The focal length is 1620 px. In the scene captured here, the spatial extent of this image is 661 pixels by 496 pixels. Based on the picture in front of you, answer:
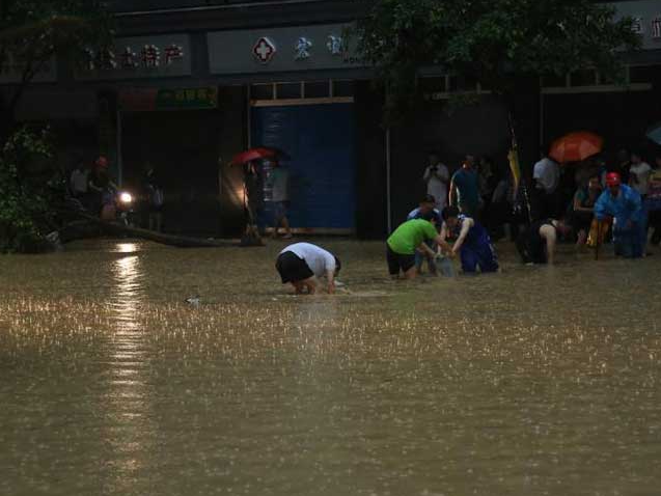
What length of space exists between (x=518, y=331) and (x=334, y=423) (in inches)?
188

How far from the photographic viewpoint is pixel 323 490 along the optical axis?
6678mm

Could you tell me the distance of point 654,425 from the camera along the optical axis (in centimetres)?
805

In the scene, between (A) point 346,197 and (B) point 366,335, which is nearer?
(B) point 366,335

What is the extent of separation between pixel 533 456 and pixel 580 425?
0.84 m

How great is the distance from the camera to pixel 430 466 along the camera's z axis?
23.4ft

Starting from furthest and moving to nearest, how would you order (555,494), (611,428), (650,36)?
(650,36)
(611,428)
(555,494)

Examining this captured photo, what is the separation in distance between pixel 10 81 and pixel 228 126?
477cm

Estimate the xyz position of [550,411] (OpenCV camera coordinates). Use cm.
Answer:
(118, 88, 863)

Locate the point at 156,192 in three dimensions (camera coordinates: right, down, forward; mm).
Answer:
(-3558, -1134, 33130)

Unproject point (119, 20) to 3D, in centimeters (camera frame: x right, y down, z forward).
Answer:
(-416, -451, 3210)

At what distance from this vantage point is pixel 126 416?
8679mm

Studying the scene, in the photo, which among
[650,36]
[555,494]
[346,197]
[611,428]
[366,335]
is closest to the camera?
[555,494]

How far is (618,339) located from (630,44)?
13973 mm

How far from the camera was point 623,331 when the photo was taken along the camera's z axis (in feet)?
41.6

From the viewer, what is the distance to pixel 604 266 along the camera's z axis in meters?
21.2

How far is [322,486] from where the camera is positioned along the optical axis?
266 inches

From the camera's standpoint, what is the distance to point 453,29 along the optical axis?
24668 mm

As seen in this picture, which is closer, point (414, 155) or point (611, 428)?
point (611, 428)

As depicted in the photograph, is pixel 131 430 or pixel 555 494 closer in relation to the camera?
pixel 555 494

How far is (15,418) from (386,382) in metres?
2.34

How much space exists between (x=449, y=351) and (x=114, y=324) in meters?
3.72

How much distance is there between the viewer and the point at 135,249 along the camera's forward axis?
28.2 metres
